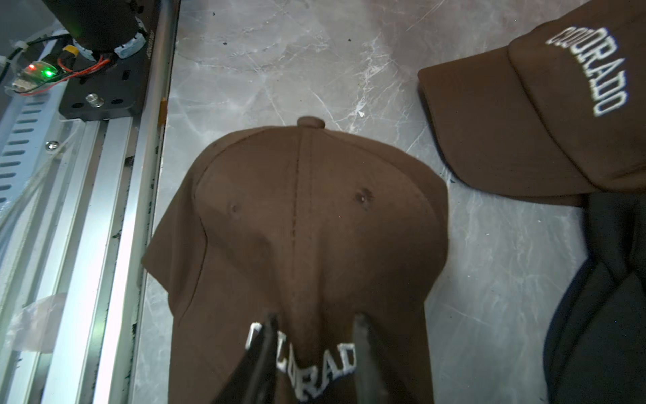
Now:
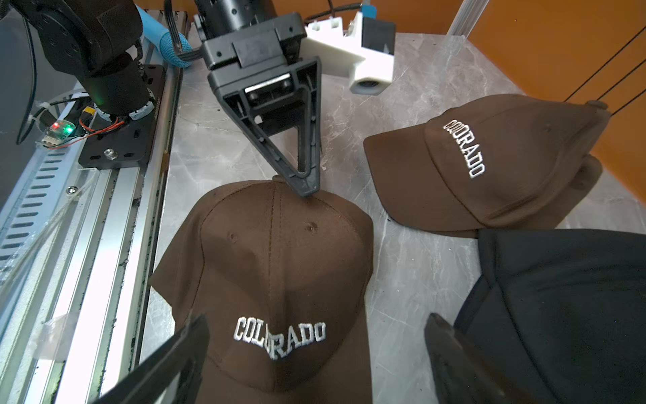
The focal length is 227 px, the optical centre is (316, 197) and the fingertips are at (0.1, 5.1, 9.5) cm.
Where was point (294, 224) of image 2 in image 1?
[333, 192]
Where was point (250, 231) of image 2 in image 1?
[262, 202]
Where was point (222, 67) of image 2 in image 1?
out of view
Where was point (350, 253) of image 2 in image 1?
[423, 236]
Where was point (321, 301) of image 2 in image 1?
[372, 311]
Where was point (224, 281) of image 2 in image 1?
[233, 267]
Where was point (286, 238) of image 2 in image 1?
[320, 215]
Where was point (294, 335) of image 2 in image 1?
[332, 363]
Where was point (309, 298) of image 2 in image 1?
[354, 310]
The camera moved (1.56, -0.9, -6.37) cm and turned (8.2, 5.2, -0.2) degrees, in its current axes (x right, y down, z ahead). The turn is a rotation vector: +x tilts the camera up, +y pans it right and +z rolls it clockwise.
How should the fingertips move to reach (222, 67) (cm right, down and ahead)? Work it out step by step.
Match in image 1: out of view, so can't triangulate
Estimated depth ≈ 13.6 cm
Right of the camera ≈ -5.6 cm
Down from the camera ≈ -7.3 cm
From the fingertips = (right, down, depth) - fingertips = (-5.6, -7.3, 13.6) - (0.1, 5.1, 9.5) = (-5.7, -12.4, 4.1) cm
Between the fingers? no
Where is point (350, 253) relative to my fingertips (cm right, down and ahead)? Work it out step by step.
Match in image 1: (423, 236)
Lens distortion: small
Corrected for the turn = (423, 236) rotated by (-8.2, -5.2, 0.2) degrees = (402, 269)
Disparity in x = 402 - 350 = 52 px
Pixels from centre = 402 - 316 = 86 px
Depth = (focal length × move right - pixels from centre × move ahead) / disparity = (227 × 1.56 - 86 × (-6.37)) / 52 = (354.12 - (-547.82)) / 52 = 901.94 / 52 = 17.3 cm
Right of the camera ≈ 2.7 cm
Down from the camera ≈ 3.9 cm
From the fingertips = (right, down, depth) - fingertips = (2.7, 3.9, 17.3) - (0.1, 5.1, 9.5) = (2.6, -1.2, 7.8) cm
Between the fingers? no
